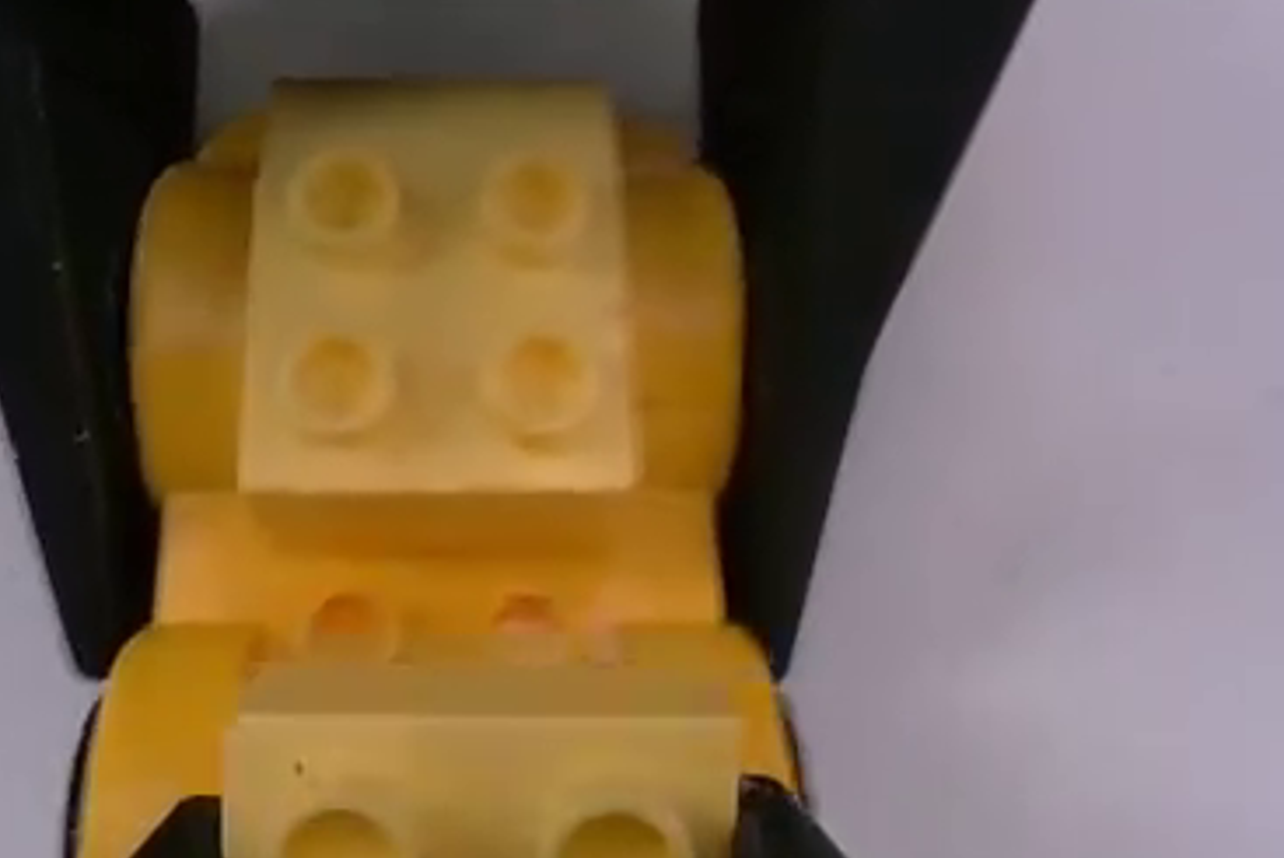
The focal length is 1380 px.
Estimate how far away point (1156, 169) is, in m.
0.166
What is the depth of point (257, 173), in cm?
12.1
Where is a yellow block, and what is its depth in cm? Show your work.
Location: (435, 278)
Endpoints: (246, 290), (624, 290)
Size in the image = 624 - 246 = 378 px
True size ≈ 3.1 cm
Depth = focal length · true size / size in the image = 1380 · 3.1 / 378 = 11.3 cm
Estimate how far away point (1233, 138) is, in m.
0.168
